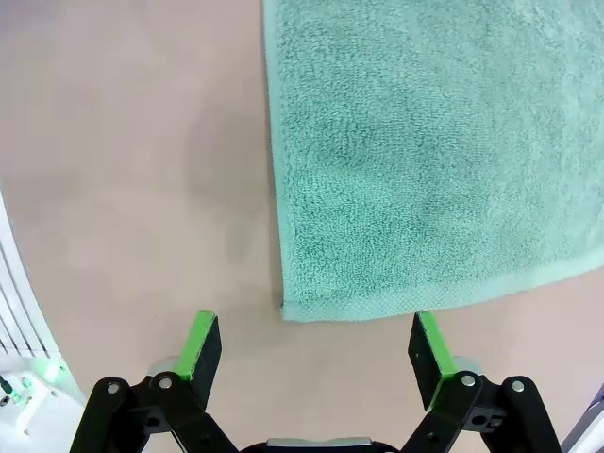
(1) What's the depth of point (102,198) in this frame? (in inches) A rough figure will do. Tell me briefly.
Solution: It's about 6 inches away.
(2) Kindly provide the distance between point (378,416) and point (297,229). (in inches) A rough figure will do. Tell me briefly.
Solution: roughly 7 inches
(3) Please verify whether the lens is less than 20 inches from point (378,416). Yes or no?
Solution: yes
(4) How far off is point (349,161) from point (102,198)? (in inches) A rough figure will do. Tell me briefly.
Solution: About 5 inches apart.
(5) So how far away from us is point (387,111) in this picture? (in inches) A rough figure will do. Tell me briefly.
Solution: Maybe 6 inches.
